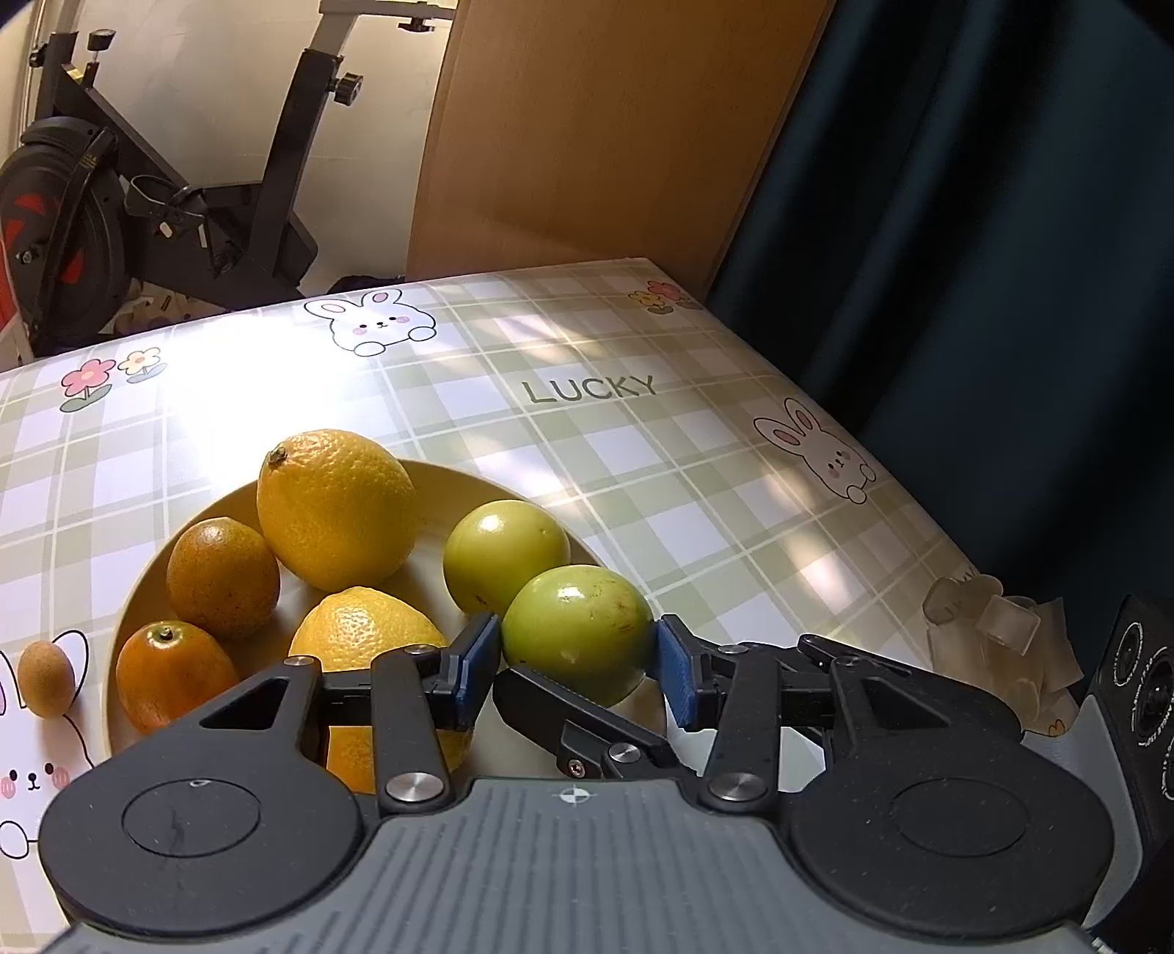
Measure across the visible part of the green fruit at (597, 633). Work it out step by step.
True span ≈ 4.0 cm
Endpoints: (516, 597), (649, 657)
Span in pixels = √((649 − 516)² + (657 − 597)²) = 146 px
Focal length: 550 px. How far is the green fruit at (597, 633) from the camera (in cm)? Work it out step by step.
Distance = focal length × true span / span in pixels = 550 × 4.0 / 146 = 15.1 cm
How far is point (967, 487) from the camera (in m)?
0.336
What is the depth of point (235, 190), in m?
0.647
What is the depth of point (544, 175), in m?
0.436
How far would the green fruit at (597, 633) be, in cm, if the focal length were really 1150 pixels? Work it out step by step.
Distance = focal length × true span / span in pixels = 1150 × 4.0 / 146 = 31.5 cm
